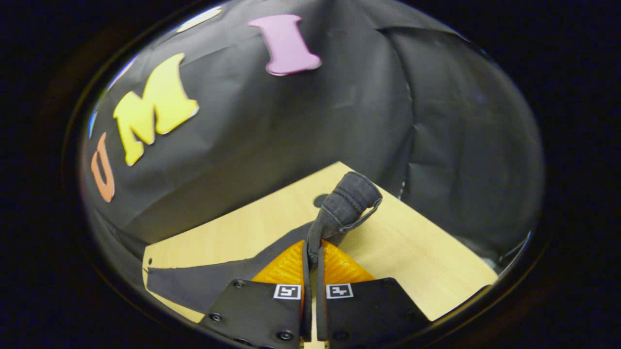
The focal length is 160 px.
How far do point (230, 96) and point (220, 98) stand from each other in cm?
2.8

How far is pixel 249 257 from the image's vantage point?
0.953 ft

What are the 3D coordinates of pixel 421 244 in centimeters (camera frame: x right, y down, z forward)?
(19.6, 13.3, 19.9)

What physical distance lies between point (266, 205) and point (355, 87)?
0.57m

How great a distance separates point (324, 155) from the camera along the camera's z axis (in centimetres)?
56.5

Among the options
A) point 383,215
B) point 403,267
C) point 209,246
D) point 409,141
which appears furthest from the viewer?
point 409,141

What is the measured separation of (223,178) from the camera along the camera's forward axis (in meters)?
0.44

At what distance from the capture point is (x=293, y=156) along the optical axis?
515mm

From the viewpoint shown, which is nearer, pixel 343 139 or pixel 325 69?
pixel 325 69

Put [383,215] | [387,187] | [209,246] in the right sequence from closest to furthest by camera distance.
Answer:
[383,215] → [209,246] → [387,187]

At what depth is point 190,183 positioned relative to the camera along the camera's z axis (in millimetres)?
398

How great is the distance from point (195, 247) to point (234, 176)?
31.6 cm

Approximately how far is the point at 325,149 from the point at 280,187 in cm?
22.7

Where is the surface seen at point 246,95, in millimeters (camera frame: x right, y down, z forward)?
(-182, -265, 351)

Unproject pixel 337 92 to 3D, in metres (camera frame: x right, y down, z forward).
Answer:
(0.095, -0.344, 0.465)

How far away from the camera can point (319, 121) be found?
0.49 m

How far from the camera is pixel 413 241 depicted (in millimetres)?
213

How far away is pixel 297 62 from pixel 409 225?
57.5 centimetres

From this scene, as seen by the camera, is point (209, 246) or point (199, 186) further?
point (199, 186)

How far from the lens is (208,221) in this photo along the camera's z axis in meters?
0.49

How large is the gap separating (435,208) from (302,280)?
944mm

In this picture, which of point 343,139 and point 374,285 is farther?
point 343,139

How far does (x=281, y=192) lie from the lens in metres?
0.49
